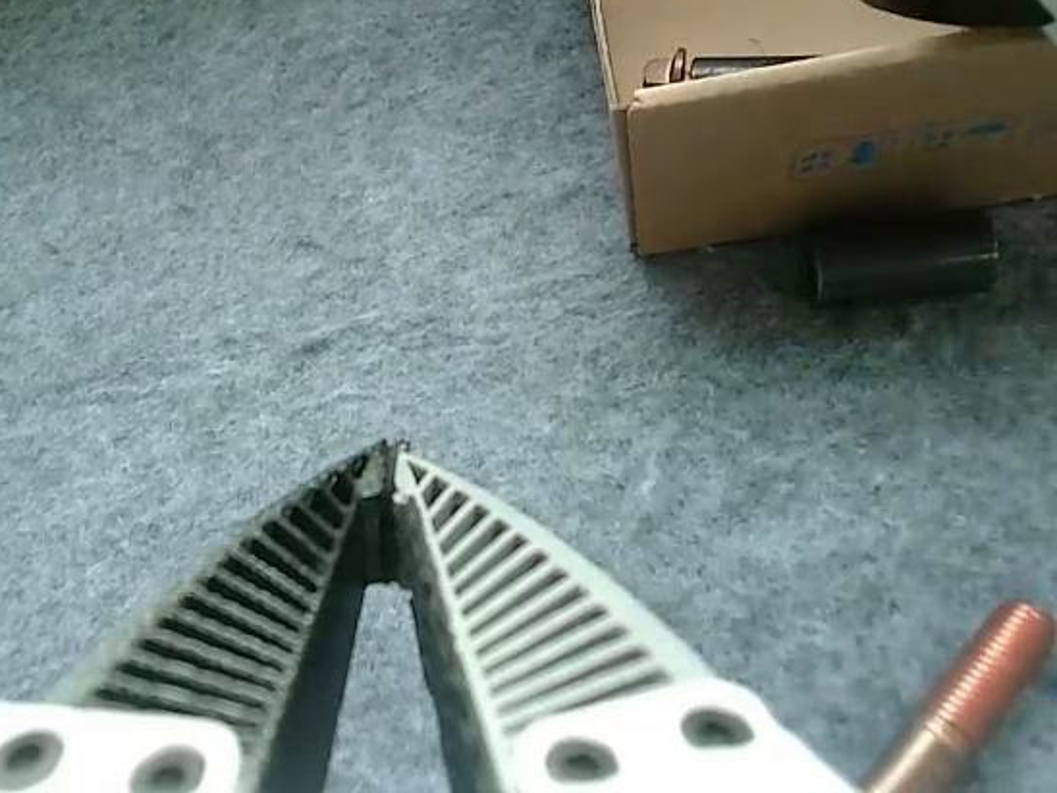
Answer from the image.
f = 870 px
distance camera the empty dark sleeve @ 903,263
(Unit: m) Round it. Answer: 0.18 meters
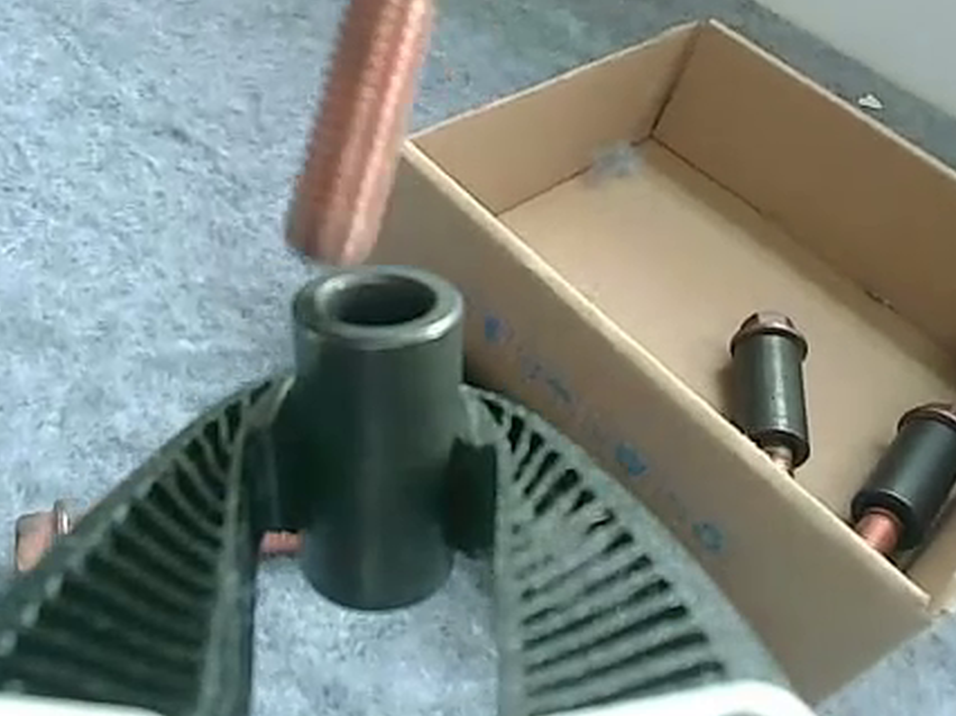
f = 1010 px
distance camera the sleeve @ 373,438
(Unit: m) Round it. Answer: 0.10 meters
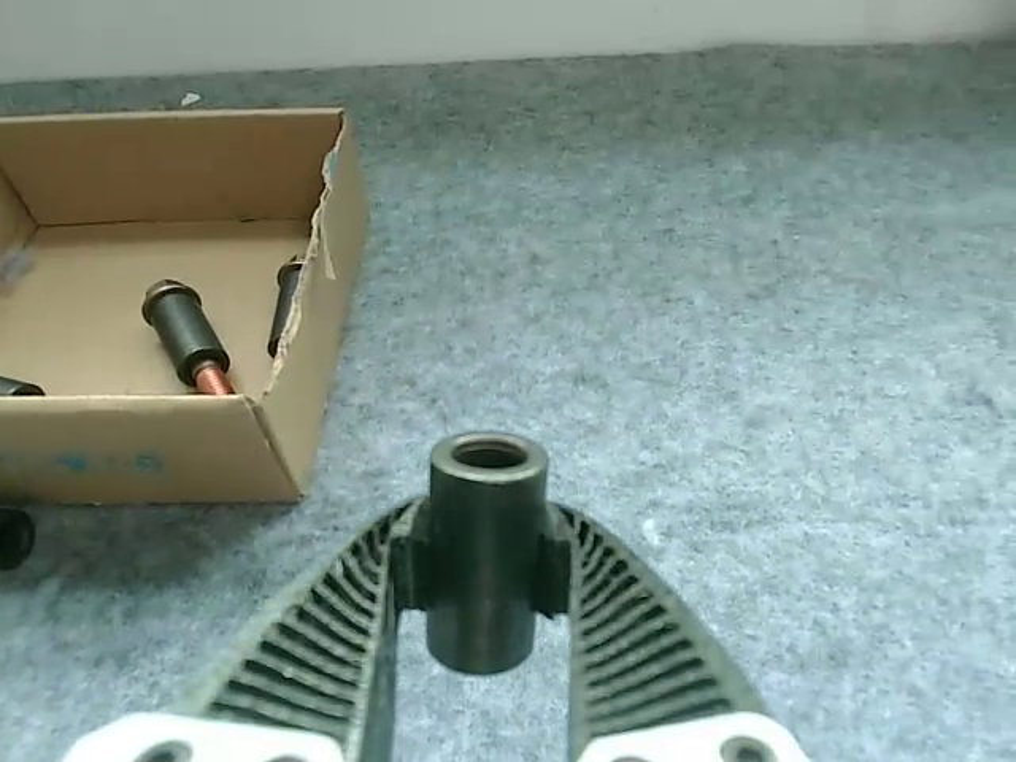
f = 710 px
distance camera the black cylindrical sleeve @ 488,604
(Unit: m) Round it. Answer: 0.11 meters
